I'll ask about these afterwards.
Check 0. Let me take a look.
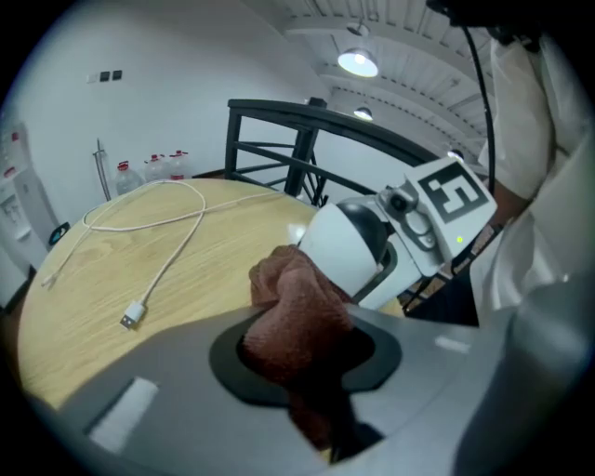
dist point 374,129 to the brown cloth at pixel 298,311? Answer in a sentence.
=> They're about 52.3 cm apart.
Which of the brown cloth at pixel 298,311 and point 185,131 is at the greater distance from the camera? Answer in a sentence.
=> It's point 185,131.
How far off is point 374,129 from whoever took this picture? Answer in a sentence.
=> I'd say 35.2 cm.
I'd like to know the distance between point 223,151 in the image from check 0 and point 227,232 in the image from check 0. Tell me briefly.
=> Around 217.3 cm, point to point.
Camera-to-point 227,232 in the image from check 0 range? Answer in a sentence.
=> It's 19.5 cm away.
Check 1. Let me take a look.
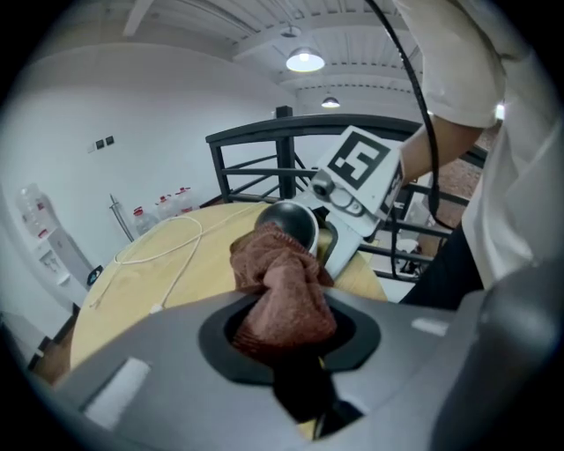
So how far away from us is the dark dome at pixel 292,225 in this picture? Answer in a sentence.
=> I'd estimate 13.6 cm.
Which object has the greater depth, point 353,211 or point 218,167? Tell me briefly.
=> Farther: point 218,167
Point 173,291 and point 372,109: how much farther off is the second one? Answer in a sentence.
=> The gap is 290.4 cm.
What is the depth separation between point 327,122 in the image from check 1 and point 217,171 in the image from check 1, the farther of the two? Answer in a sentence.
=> Point 217,171 in the image from check 1 is 36.9 cm farther back.
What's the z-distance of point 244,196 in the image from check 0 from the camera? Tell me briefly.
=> 29.0 cm.
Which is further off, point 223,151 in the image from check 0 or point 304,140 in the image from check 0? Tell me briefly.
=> point 223,151 in the image from check 0
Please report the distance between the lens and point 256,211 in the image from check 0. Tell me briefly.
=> Roughly 25.9 cm from the viewpoint.
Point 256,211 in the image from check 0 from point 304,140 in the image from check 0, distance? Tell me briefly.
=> Estimated: 136.8 cm.
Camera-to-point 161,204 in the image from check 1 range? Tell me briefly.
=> 121.4 cm from the camera.
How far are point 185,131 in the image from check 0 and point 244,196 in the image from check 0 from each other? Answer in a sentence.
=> It's about 175.5 cm.
